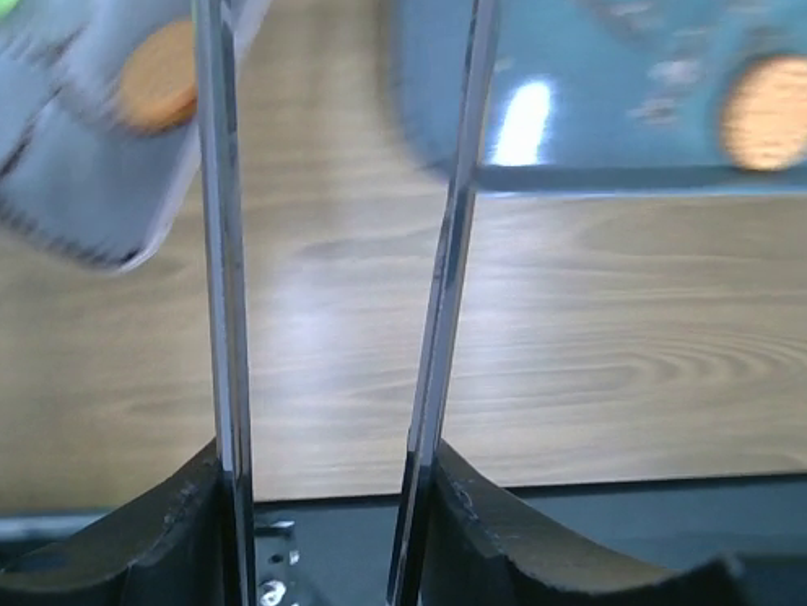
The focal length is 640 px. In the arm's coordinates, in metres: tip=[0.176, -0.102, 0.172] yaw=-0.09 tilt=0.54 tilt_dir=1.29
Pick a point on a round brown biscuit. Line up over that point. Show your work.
Round brown biscuit: pixel (781, 106)
Where the gripper would land: (291, 284)
Offset right in the image ≈ 0.221 m
Offset up in the image ≈ 0.078 m
Image right, in the arm's axes = (cos(yaw), sin(yaw)) = (cos(-0.09), sin(-0.09)) = (0.996, -0.090)
Image up, in the arm's axes = (-sin(yaw), cos(yaw)) = (0.090, 0.996)
Move = offset right · image right + offset up · image up = 0.221 · (0.996, -0.090) + 0.078 · (0.090, 0.996) = (0.227, 0.058) m
Target = tip + move = (0.176, -0.102) + (0.227, 0.058) = (0.403, -0.044) m
Length of the move = √(0.227² + 0.058²) = 0.234 m
Lined up already (within 0.02 m)? 0.234 ≥ 0.02, so no
